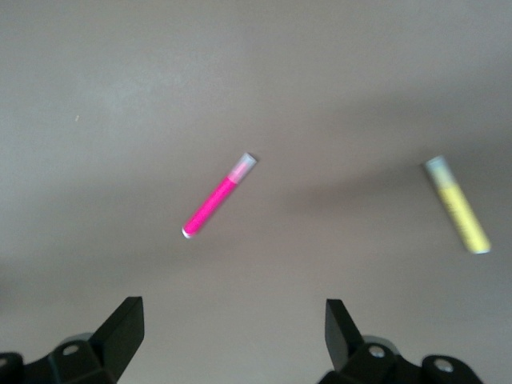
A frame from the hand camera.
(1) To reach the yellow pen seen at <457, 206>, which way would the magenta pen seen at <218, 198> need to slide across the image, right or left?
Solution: right
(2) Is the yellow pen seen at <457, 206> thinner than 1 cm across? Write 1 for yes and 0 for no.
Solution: 0
